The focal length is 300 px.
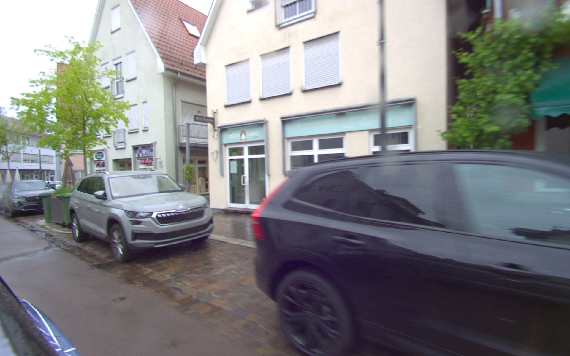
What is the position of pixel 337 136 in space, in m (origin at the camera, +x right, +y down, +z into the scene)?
(1.63, -1.13, 8.46)

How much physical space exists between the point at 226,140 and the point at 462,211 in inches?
376

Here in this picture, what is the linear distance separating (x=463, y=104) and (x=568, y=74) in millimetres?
1536

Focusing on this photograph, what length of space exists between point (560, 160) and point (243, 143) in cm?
925

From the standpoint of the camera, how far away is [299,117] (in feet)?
29.1

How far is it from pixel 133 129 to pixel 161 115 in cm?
257

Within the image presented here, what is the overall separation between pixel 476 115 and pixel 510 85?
0.73m

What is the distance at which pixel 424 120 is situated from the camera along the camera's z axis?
23.0 feet

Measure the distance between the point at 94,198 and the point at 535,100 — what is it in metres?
8.43

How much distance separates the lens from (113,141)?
17.0m

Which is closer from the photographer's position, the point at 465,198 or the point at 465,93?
the point at 465,198

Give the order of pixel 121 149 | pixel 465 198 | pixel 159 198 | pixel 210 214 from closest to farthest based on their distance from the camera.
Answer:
pixel 465 198
pixel 159 198
pixel 210 214
pixel 121 149

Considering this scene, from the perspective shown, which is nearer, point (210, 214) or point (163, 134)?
point (210, 214)

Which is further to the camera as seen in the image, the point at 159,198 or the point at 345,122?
the point at 345,122

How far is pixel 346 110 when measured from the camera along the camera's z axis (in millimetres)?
7998

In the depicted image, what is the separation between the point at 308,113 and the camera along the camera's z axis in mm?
8593

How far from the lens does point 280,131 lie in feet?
30.9

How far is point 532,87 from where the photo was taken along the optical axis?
16.5 ft

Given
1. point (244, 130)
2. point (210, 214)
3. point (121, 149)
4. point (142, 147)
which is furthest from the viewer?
point (121, 149)

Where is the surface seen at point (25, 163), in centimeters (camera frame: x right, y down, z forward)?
(-4245, -221, 4920)

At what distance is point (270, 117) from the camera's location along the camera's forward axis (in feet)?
31.5

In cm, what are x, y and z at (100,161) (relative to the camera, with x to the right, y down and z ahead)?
(-1105, -92, 1814)

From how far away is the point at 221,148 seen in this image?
1088cm
